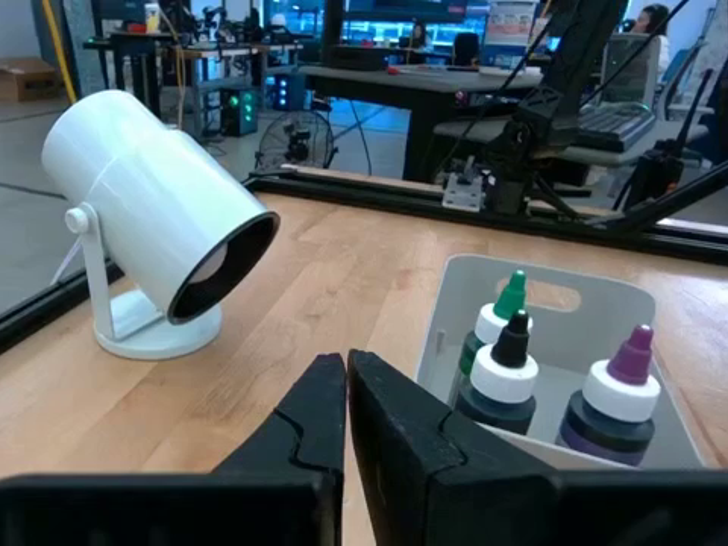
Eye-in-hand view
Judging by the image, how wide do you think the large white cylinder at pixel (x=188, y=228) is? (in metres) 0.096 meters
Is the large white cylinder at pixel (x=188, y=228) nearer to the camera than the purple-tipped bottle at pixel (x=605, y=425), or the other way round? the purple-tipped bottle
Please estimate the real-world length of the large white cylinder at pixel (x=188, y=228), taking its longest visible dimension. (in metres) 0.172 meters
Depth estimate for the black-tipped bottle at pixel (x=495, y=401), please. (in metres) 0.227 meters
